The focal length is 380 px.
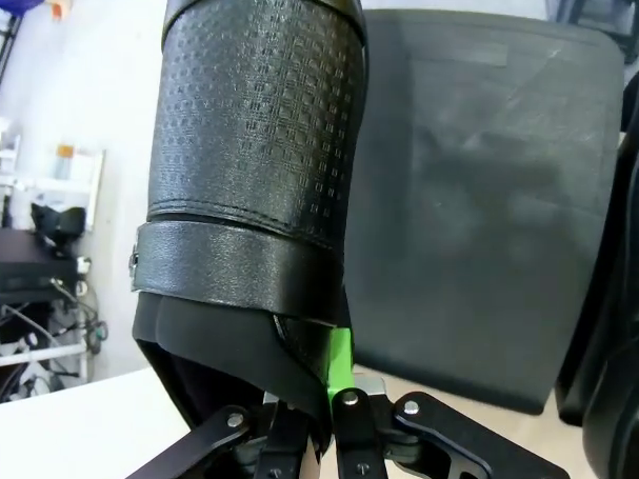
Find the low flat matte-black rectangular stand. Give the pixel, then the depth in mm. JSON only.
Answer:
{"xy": [491, 199], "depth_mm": 216}

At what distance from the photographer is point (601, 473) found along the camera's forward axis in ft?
0.45

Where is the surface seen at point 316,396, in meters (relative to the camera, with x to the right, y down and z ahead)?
(-0.001, 0.044, 0.100)

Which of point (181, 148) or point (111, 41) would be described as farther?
point (111, 41)

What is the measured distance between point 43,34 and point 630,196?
4.68 meters

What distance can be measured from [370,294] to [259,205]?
191 millimetres

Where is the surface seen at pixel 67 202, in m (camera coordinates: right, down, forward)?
(-1.740, -0.264, 2.242)

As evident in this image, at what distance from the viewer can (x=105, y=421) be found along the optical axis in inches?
45.97

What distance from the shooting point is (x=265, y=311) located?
0.09 m

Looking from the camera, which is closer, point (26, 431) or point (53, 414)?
point (26, 431)

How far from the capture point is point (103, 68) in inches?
85.54

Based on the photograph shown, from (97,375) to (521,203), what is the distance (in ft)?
8.87

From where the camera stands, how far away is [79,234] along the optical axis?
86.67 inches

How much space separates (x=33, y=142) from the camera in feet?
8.94

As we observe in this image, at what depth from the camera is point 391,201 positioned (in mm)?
250

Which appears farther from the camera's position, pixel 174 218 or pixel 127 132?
pixel 127 132

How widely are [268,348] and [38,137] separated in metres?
3.71

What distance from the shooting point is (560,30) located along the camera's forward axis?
167 mm
